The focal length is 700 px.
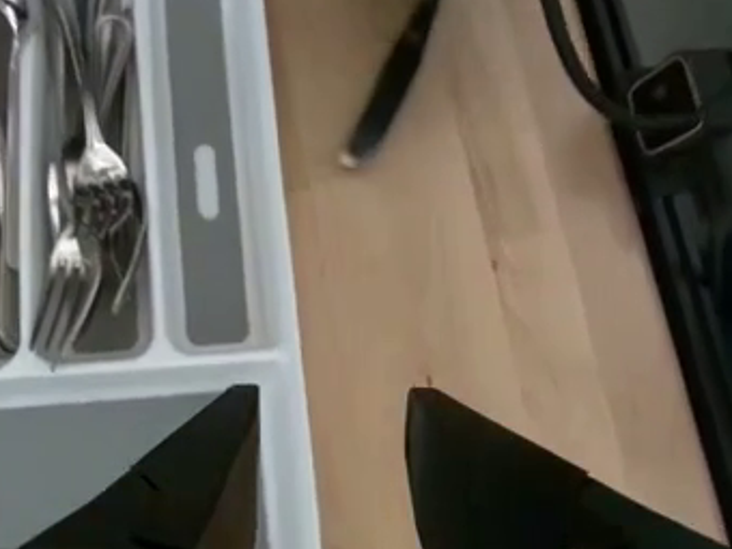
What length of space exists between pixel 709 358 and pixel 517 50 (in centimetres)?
20.7

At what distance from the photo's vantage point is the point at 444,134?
1.366ft

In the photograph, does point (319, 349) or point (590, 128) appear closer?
point (319, 349)

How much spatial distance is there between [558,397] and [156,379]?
214 millimetres

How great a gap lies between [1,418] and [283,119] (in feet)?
0.72

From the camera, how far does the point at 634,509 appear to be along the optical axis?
2.82 inches

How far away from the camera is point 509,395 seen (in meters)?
0.39

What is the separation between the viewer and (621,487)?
0.39 m

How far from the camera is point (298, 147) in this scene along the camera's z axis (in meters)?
0.39

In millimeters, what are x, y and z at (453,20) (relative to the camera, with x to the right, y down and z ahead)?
(50, -152, 438)

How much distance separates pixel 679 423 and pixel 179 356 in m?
0.27

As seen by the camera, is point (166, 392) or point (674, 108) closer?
point (166, 392)

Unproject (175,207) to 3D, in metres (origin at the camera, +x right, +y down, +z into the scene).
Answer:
(-0.101, -0.035, 0.358)

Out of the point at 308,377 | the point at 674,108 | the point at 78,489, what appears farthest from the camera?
the point at 674,108

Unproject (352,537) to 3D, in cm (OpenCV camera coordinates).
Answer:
(-0.8, 13.1, 34.7)

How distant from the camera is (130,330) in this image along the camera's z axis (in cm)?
30.6

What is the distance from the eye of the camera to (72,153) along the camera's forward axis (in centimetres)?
32.5

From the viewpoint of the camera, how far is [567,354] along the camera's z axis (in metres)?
0.40

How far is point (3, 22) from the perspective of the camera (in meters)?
0.33

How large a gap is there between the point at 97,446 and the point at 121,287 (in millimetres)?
82

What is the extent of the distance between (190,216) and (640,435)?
26.8 cm

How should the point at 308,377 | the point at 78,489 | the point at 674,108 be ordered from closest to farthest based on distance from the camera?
1. the point at 78,489
2. the point at 308,377
3. the point at 674,108
